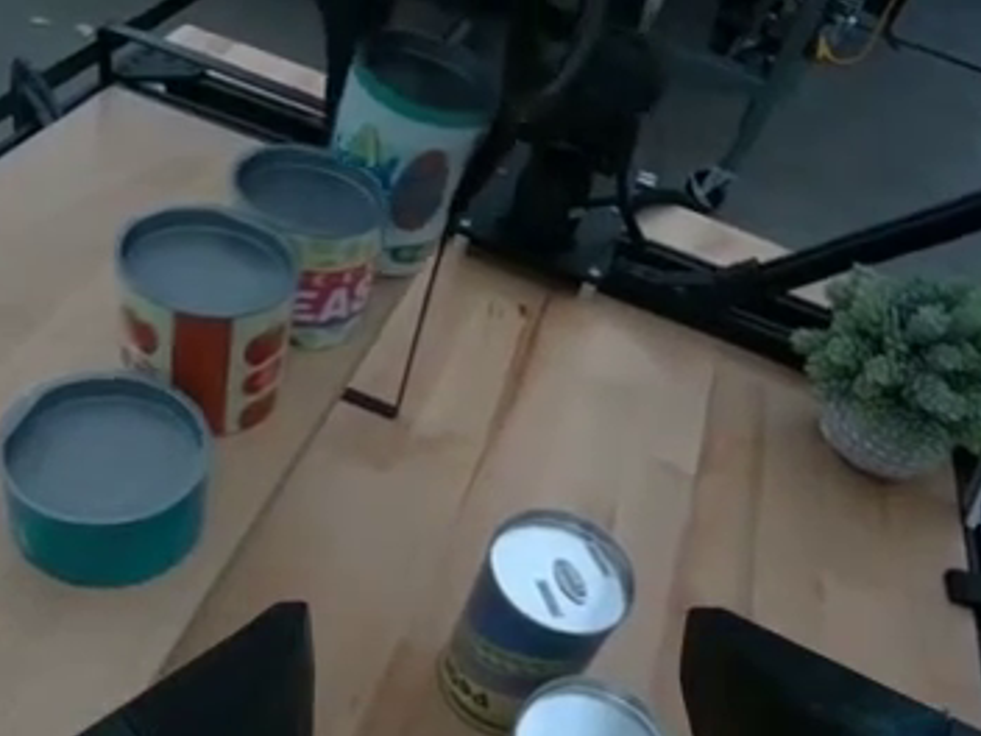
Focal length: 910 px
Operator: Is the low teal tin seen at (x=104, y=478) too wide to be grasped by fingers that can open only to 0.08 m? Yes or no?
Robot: No
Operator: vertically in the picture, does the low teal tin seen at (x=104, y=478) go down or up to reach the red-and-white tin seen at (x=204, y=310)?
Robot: Up
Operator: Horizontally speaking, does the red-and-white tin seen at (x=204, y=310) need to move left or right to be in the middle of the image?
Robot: Right
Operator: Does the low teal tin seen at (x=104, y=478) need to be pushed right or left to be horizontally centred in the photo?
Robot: Right
